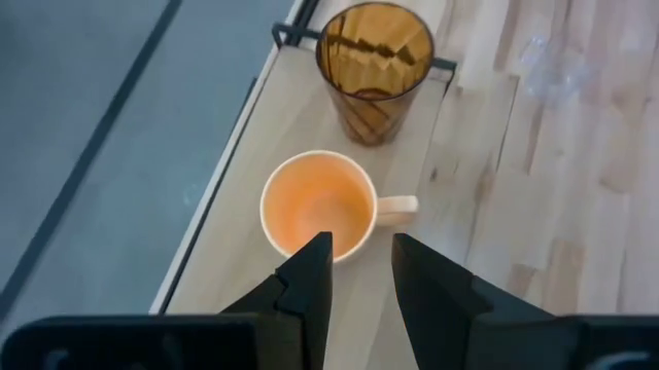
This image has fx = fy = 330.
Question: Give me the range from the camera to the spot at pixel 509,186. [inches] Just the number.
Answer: 18.6

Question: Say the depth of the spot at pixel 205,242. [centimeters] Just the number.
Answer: 33.5

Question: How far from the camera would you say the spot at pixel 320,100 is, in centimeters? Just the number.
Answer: 37.0

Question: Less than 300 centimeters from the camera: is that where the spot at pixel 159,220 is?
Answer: Yes.

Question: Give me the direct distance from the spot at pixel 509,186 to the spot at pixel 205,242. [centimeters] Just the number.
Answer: 40.7

